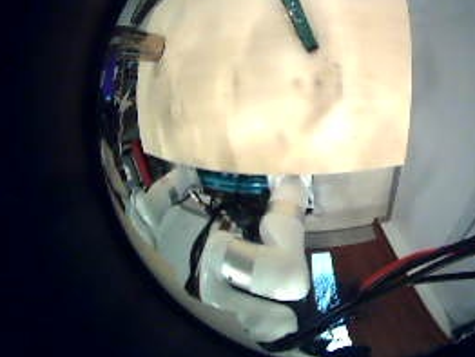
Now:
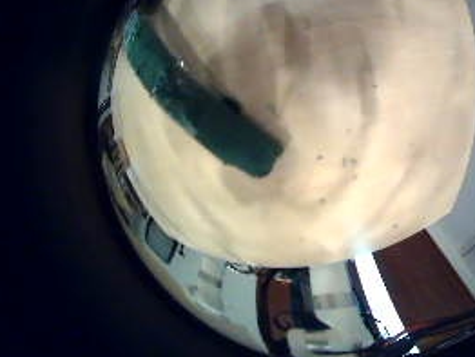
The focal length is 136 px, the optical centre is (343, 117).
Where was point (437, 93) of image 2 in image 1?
[380, 55]
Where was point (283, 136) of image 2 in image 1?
[317, 48]
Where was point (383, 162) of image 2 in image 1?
[351, 74]
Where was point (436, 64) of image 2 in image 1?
[380, 44]
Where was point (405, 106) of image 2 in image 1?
[363, 54]
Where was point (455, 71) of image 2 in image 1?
[392, 50]
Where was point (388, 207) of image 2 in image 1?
[350, 109]
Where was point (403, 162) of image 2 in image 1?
[360, 79]
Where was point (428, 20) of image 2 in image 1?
[380, 29]
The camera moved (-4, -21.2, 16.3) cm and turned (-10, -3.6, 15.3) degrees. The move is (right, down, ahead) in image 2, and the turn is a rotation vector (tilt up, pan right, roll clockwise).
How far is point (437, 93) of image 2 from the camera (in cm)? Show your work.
Same point in image 1: (380, 55)
Lens distortion: too large to triangulate
Depth ≈ 12.8 cm
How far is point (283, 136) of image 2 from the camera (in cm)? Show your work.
Same point in image 1: (317, 48)
Lens distortion: too large to triangulate
Depth ≈ 11.1 cm
